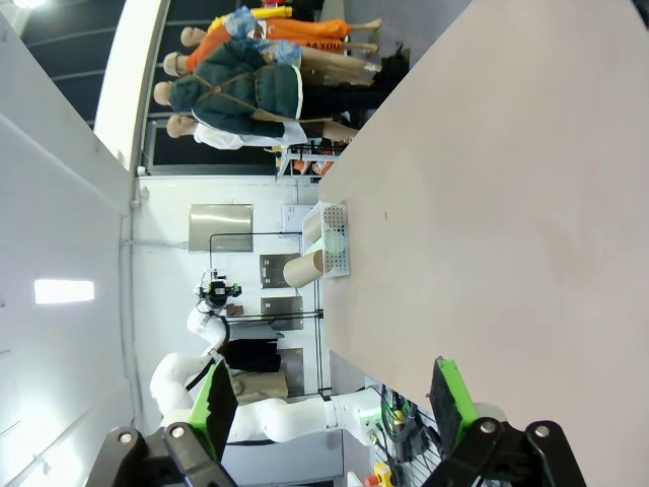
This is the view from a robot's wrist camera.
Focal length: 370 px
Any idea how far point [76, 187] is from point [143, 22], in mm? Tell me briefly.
The Euclidean distance from point [76, 187] to point [143, 22] measures 2876 millimeters.
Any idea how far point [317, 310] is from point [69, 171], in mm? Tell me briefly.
The Euclidean distance from point [317, 310] to point [69, 171] measures 3205 millimeters.
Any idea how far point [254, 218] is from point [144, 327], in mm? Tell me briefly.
The Euclidean distance from point [254, 218] to point [144, 327] measures 1898 millimeters.
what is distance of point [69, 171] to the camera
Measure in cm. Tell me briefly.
Relative to the camera, point [69, 171] sits at a depth of 236.5 centimeters.
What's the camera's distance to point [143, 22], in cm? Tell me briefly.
From the lens, point [143, 22] is about 382.0 centimeters away.
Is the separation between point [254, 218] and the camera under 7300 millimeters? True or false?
True.
